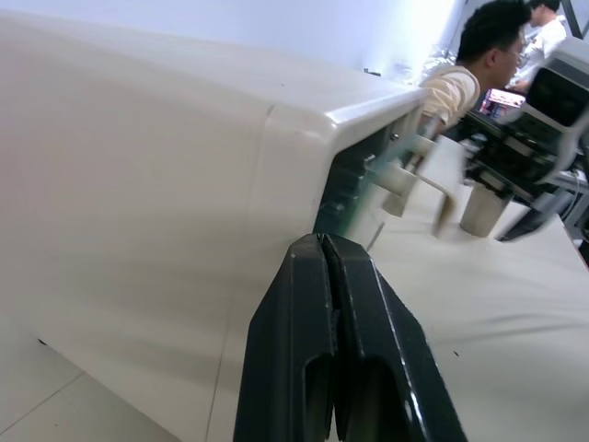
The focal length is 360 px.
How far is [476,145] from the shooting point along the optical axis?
11.46 inches

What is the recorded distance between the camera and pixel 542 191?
26.6 centimetres

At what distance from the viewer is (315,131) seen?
8.9 centimetres

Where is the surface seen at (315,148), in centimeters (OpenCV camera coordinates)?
(0.5, -1.8, 8.9)

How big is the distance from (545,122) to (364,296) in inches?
10.65

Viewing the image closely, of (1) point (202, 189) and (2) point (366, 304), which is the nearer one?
(2) point (366, 304)

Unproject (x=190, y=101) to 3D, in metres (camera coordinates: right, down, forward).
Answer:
(-0.029, -0.033, 0.099)

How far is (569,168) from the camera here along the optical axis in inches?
10.30

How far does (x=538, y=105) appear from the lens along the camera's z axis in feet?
0.848

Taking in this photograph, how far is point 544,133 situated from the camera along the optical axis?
261mm

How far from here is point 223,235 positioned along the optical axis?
0.105m

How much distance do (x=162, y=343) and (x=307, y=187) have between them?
83 millimetres

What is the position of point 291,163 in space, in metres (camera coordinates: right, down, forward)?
(-0.001, -0.015, 0.092)

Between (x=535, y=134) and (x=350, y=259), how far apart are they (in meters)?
0.261

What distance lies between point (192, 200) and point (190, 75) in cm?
3.6

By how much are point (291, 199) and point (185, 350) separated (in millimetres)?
71

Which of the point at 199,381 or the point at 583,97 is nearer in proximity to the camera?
the point at 199,381

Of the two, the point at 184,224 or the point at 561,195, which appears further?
the point at 561,195

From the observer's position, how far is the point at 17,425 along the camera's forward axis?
0.622 ft

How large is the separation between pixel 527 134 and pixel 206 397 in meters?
0.279

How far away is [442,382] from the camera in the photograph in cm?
5.8

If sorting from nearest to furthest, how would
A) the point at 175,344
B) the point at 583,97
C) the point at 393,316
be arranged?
1. the point at 393,316
2. the point at 175,344
3. the point at 583,97

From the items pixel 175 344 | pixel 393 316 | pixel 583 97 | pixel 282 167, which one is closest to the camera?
pixel 393 316
